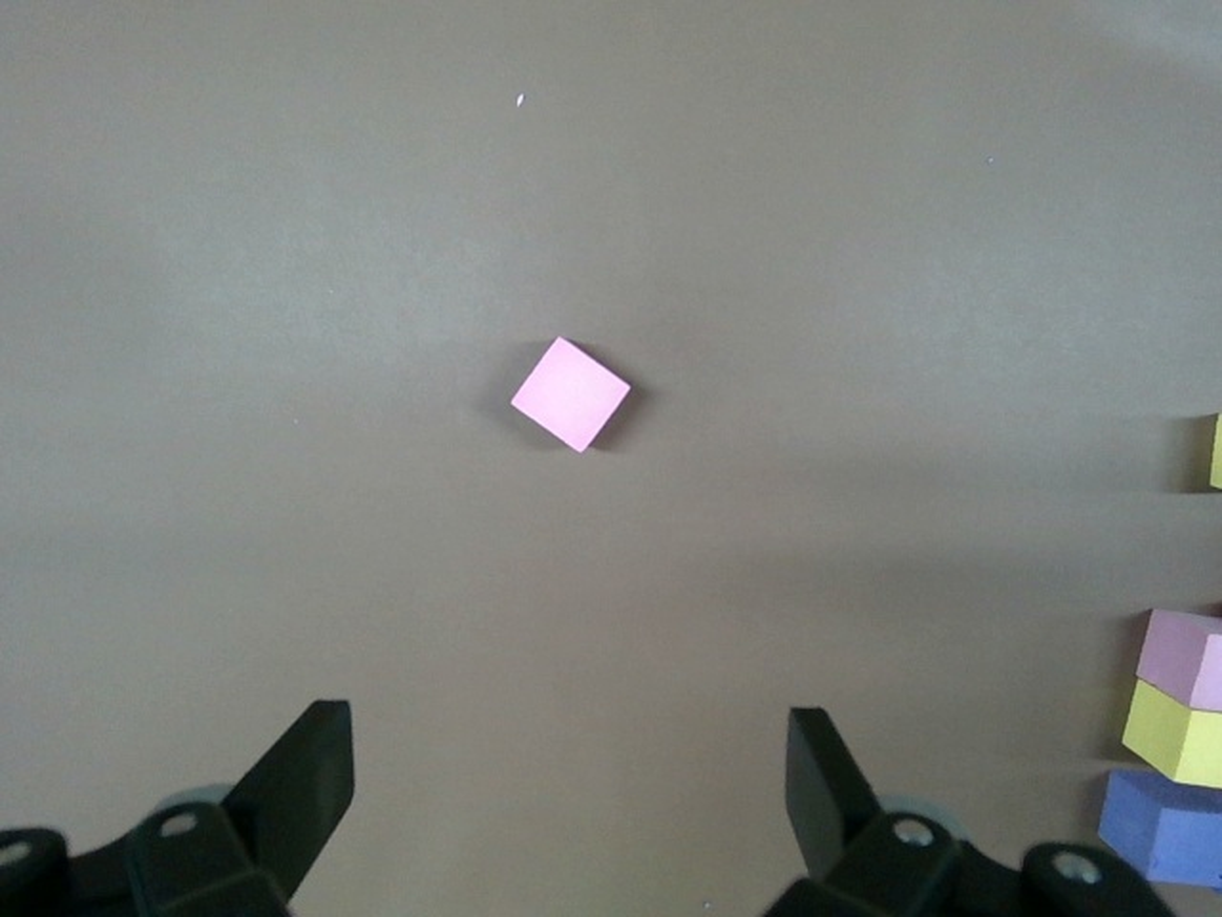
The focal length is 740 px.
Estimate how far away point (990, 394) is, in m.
0.59
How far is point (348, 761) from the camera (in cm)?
15.7
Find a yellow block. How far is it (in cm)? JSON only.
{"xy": [1177, 736], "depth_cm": 57.5}
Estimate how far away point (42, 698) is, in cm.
63.3
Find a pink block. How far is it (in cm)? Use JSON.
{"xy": [569, 396], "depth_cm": 53.1}
